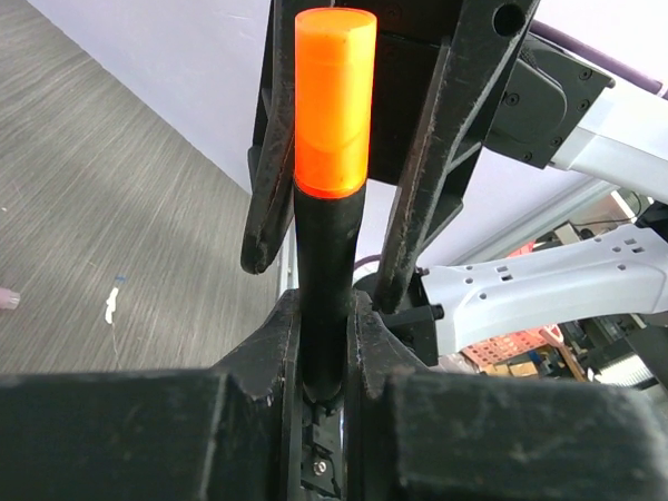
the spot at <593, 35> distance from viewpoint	526 mm
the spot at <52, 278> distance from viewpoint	281 mm
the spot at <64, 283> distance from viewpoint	285 mm
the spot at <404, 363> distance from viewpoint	85 mm
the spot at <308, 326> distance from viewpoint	109 mm
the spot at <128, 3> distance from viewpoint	484 mm
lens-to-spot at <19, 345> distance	241 mm
